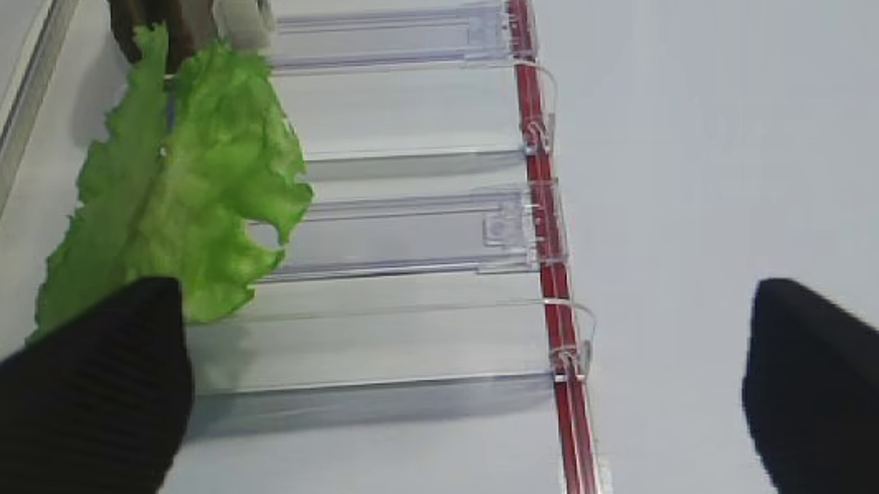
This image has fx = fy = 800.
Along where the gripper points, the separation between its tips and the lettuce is 14.2 cm.
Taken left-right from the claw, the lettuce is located 10.0 cm to the left.
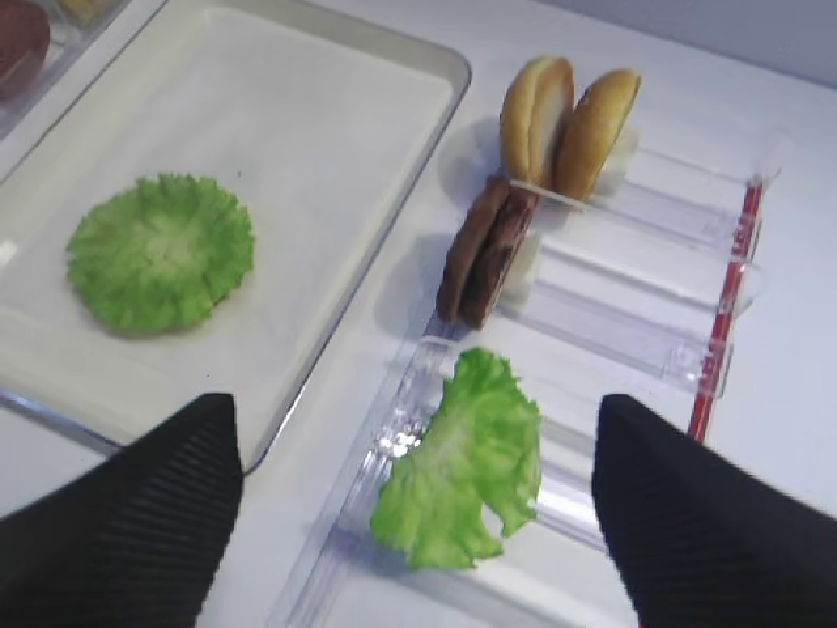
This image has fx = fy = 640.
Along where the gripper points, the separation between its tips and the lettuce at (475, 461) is 14.9 cm.
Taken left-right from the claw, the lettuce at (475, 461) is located 2.7 cm to the right.
